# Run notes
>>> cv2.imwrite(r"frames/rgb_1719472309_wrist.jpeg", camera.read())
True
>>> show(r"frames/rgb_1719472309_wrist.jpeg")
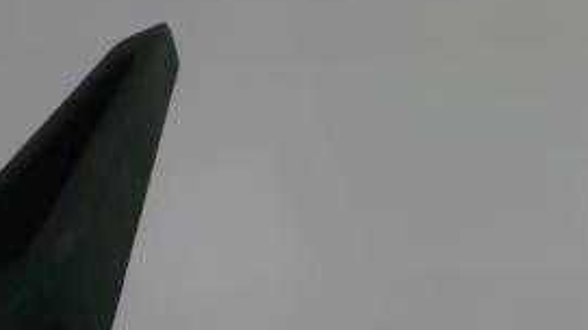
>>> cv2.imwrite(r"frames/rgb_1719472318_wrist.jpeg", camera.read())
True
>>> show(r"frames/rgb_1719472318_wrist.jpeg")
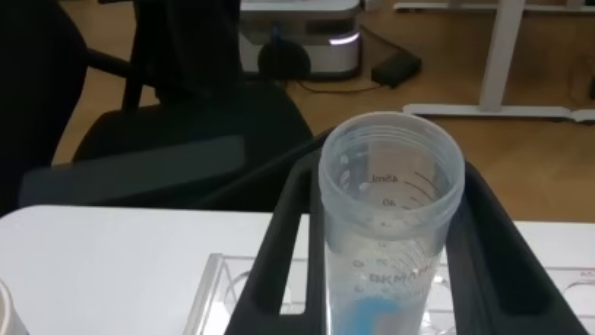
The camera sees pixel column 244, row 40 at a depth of 183.7 cm.
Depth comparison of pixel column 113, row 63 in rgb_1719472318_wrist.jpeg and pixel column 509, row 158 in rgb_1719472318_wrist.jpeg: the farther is pixel column 509, row 158 in rgb_1719472318_wrist.jpeg.
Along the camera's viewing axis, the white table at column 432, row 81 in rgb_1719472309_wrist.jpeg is 31.4 cm out.
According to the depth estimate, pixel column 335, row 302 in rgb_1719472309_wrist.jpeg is 25.1 cm from the camera.
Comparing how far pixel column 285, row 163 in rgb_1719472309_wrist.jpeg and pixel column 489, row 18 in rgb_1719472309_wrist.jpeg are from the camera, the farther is pixel column 489, row 18 in rgb_1719472309_wrist.jpeg.
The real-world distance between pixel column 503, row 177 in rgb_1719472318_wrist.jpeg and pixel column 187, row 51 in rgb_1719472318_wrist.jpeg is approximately 97.7 cm.
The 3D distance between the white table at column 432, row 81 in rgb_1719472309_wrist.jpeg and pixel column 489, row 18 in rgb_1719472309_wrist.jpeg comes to 5.5 cm.
